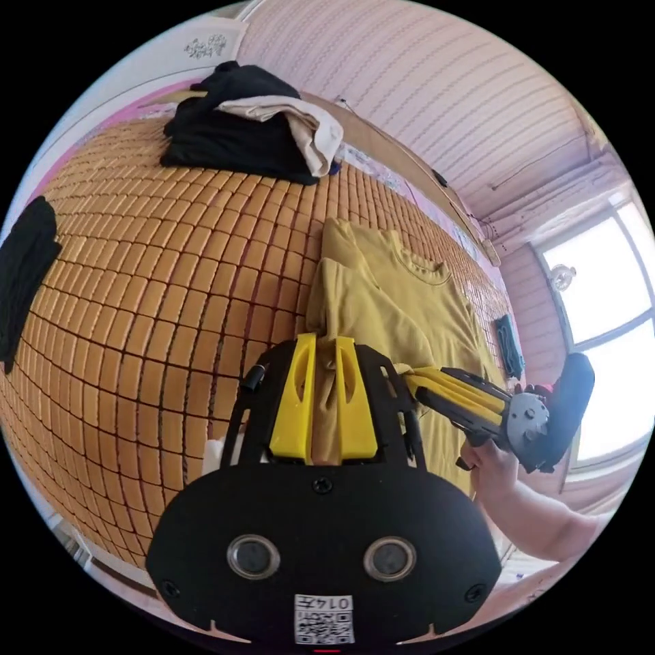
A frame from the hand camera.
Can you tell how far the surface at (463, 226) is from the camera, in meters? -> Approximately 0.835 meters
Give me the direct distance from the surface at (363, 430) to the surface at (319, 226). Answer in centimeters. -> Approximately 29.1 centimeters
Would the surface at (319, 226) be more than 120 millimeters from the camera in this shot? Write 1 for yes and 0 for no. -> 1
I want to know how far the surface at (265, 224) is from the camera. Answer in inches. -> Approximately 8.9 inches
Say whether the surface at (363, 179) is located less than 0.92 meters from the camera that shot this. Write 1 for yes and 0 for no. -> 1
